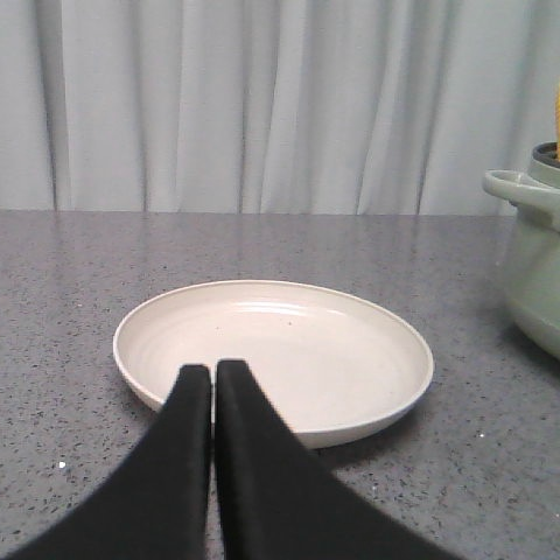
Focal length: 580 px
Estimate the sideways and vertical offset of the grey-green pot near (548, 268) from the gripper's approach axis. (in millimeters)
right 218 mm; down 70 mm
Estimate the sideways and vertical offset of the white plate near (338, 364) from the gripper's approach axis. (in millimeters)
right 88 mm; down 133 mm
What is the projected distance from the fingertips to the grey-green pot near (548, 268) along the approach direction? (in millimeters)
234 mm
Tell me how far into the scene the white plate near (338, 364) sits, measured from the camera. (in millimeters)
378 mm
